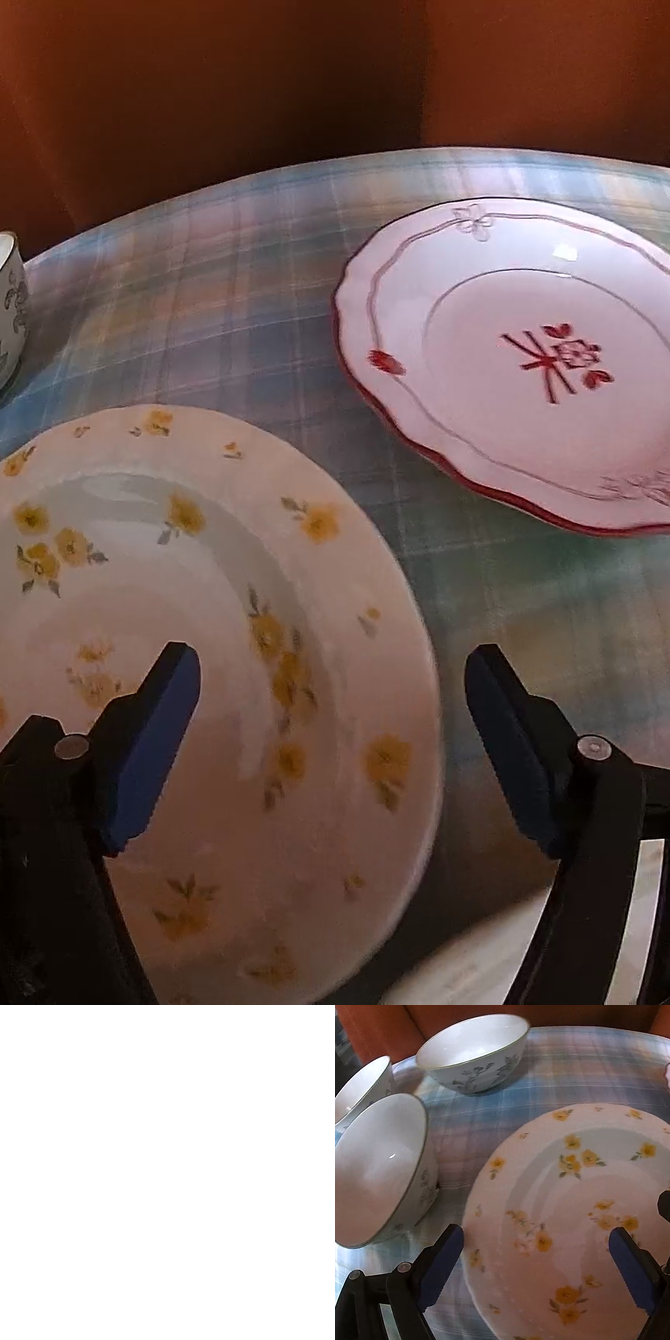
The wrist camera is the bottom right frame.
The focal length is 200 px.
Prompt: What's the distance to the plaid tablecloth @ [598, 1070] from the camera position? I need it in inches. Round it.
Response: Maybe 8 in.

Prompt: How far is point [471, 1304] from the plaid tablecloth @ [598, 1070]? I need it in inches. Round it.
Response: Looks like 11 in.

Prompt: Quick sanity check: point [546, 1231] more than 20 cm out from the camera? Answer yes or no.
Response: No

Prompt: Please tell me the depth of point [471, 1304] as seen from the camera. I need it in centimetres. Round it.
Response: It's 13 cm away.

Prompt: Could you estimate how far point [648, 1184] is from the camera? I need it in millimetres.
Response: Roughly 126 mm from the viewpoint.

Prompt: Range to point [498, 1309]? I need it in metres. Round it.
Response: Around 0.10 m.

